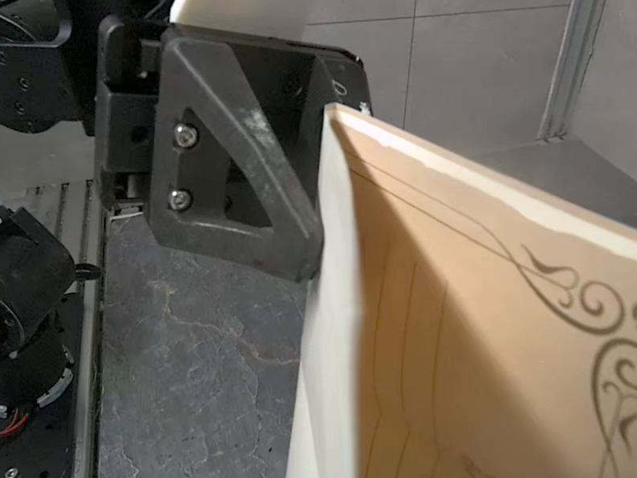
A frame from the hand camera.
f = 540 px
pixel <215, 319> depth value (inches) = 22
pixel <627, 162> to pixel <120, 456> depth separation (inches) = 13
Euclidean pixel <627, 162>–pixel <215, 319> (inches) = 25
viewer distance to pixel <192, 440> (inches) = 18
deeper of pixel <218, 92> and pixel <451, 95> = pixel <451, 95>
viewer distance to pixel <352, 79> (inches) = 8
